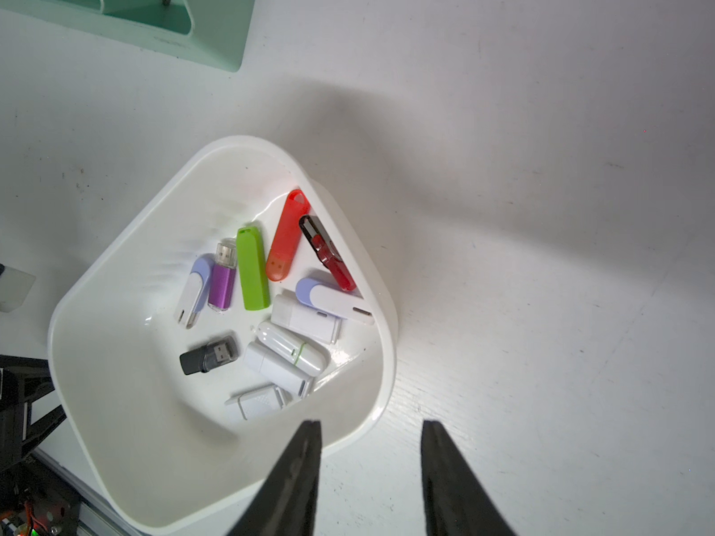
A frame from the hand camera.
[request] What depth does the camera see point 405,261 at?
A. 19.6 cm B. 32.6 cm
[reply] A
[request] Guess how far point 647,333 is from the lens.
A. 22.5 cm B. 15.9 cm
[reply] B
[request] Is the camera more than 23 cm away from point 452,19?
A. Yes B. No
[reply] B
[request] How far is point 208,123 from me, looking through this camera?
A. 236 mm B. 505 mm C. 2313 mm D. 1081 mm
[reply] A
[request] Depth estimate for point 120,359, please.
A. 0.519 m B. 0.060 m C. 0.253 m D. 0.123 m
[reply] C
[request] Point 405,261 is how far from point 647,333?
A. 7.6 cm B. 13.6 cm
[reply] B
